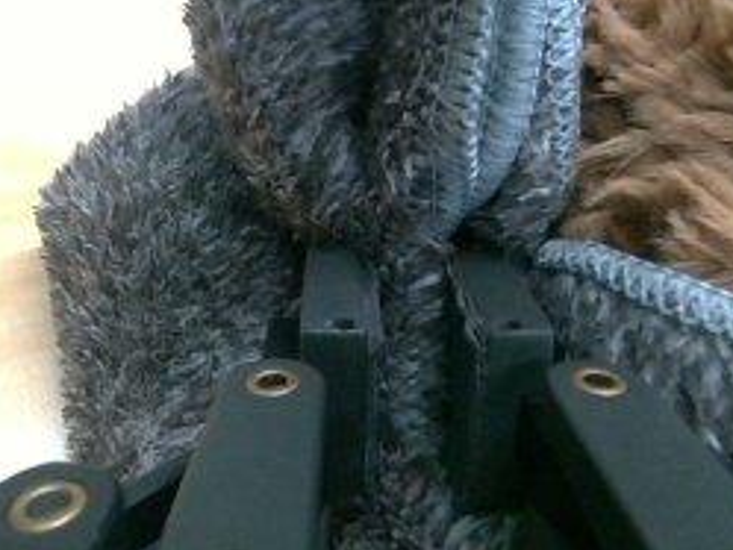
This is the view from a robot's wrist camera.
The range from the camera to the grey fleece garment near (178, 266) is 11.7 centimetres.
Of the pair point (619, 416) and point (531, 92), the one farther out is point (531, 92).
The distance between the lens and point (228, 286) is 11.5 centimetres.
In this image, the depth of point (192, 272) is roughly 11.7 centimetres.
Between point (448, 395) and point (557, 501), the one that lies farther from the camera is point (448, 395).
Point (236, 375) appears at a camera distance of 7.8 centimetres.
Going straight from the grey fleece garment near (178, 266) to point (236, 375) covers 4.6 centimetres.
